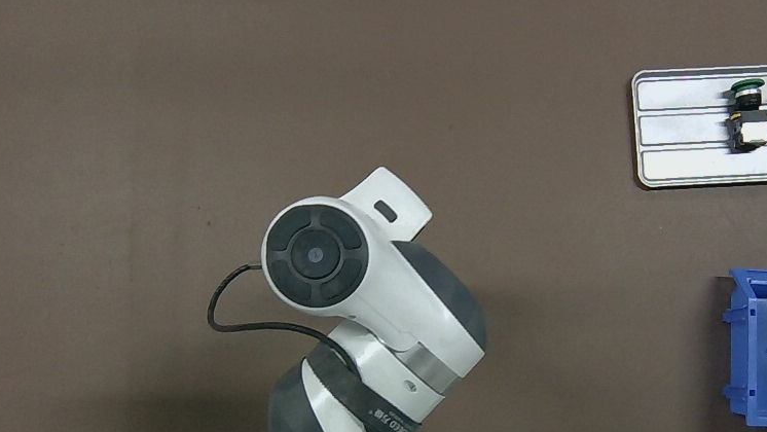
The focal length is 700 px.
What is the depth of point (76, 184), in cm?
85.4
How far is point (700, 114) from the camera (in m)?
0.88
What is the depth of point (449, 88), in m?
0.88
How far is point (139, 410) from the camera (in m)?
0.84
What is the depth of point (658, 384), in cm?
84.5
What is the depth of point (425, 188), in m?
0.87
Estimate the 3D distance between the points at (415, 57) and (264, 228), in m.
0.28
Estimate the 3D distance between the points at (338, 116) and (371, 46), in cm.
9.8
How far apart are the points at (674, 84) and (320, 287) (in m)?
0.62
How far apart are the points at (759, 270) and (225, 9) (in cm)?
73.1
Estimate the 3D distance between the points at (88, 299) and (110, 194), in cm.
12.9
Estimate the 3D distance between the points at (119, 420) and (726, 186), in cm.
78.4
